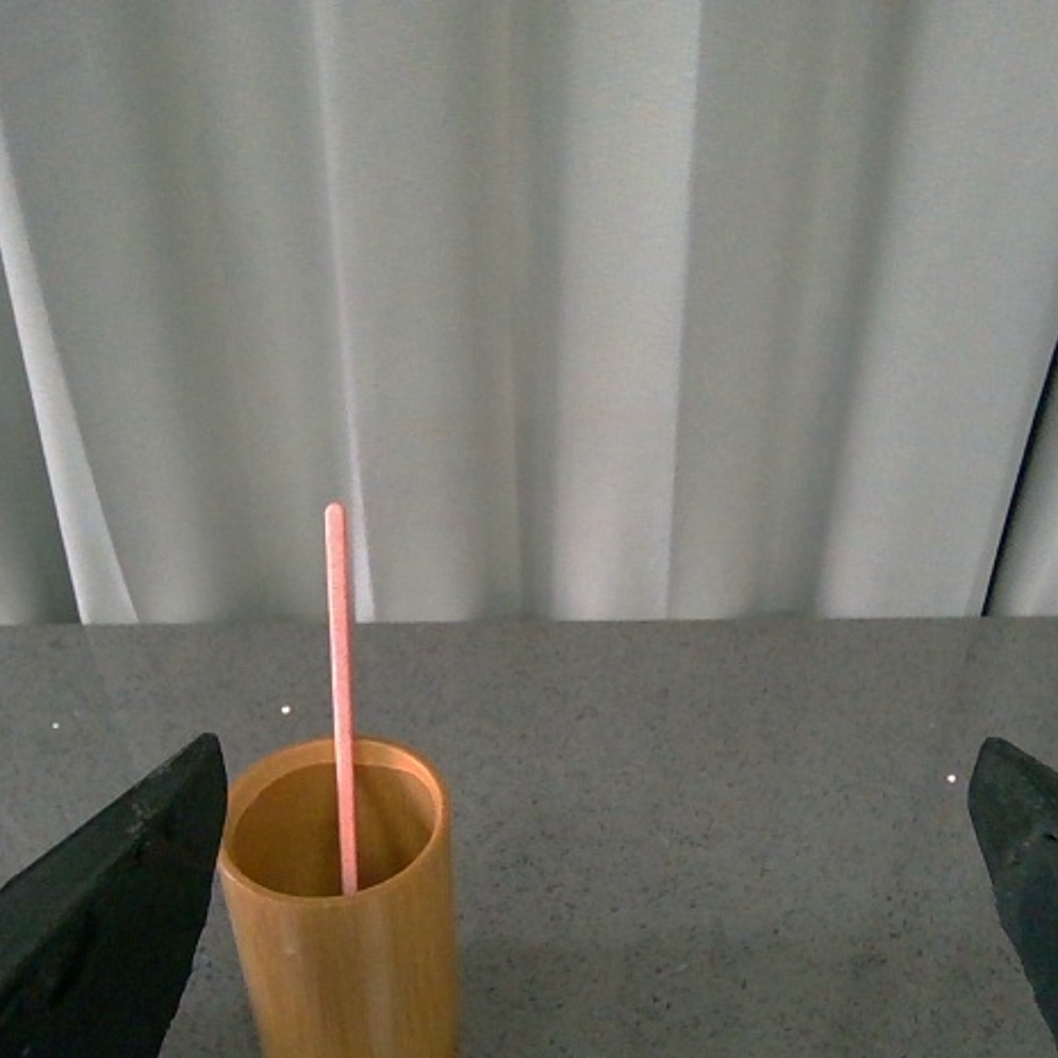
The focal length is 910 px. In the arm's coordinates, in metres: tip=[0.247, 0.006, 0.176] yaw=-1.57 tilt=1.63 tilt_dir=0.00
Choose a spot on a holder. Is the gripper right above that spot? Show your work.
Holder: pixel (340, 929)
Where the gripper would land: below the image
Error right in the image ≈ -0.065 m
Error up in the image ≈ 0.121 m
Image right, in the arm's axes = (cos(yaw), sin(yaw)) = (cos(-1.57), sin(-1.57)) = (0.001, -1.000)
Image up, in the arm's axes = (-sin(yaw), cos(yaw)) = (1.000, 0.001)
Move = error right × image right + error up × image up = -0.065 × (0.001, -1.000) + 0.121 × (1.000, 0.001) = (0.121, 0.065) m
Target = tip + move = (0.247, 0.006) + (0.121, 0.065) = (0.368, 0.071) m
Length of the move = √(0.121² + 0.065²) = 0.137 m
Lined up (within 0.02 m)? 0.137 ≥ 0.02, so no
